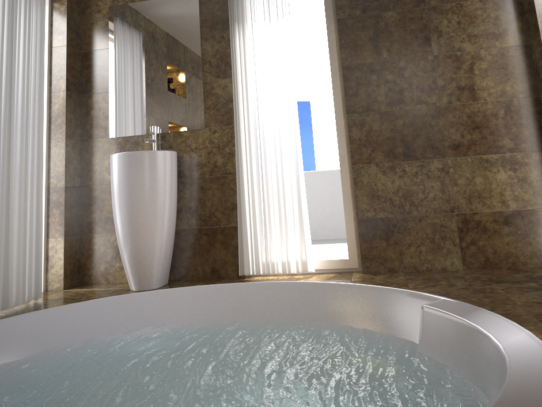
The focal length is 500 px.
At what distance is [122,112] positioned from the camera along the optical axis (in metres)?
3.80

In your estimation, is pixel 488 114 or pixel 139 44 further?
pixel 139 44

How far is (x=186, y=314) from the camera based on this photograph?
86.6 inches

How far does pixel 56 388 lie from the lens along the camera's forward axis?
157 cm

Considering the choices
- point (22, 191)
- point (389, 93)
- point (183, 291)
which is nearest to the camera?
point (183, 291)

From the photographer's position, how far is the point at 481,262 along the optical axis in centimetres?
335

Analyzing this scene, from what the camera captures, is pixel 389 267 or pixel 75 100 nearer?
pixel 389 267

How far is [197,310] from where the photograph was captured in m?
2.21

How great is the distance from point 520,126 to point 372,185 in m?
1.04

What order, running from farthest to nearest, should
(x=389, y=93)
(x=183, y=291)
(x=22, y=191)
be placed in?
(x=389, y=93) → (x=22, y=191) → (x=183, y=291)

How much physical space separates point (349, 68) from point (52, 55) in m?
2.28

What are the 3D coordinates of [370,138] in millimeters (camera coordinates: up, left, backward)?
(443, -687, -3445)

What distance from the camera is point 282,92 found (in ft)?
11.6

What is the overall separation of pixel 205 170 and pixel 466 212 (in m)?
1.81

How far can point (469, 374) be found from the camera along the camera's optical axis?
56.4 inches

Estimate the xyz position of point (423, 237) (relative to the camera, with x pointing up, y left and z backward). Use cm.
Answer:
(-21, -100, -341)

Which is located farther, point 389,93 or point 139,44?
point 139,44

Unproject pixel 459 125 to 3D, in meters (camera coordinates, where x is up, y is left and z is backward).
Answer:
(0.52, -1.27, -3.33)

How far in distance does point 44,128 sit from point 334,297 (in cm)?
267

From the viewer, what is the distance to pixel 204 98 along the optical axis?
367 centimetres

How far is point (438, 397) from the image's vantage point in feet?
4.41

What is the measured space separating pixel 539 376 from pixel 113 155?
289cm

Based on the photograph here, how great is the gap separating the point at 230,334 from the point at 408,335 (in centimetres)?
64
